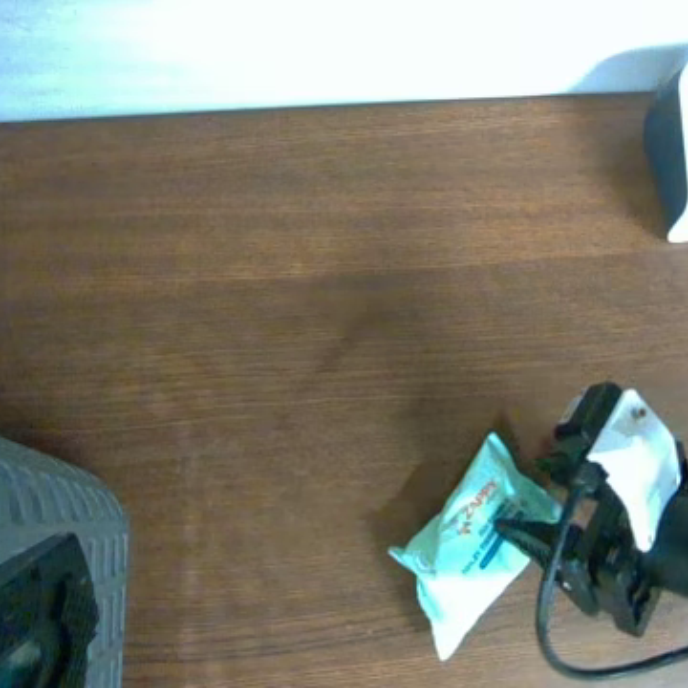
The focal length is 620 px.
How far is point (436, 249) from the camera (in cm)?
49.8
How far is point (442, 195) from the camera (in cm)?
50.8
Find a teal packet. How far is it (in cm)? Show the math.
Location: (459, 557)
Edges: (435, 518), (509, 581)
Span in pixels = sqrt((509 - 435)^2 + (581 - 518)^2) = 97 px
Actual span: about 6.5 cm
Depth = focal length * actual span / span in pixels = 620 * 6.5 / 97 = 41.5 cm
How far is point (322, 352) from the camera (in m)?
0.473
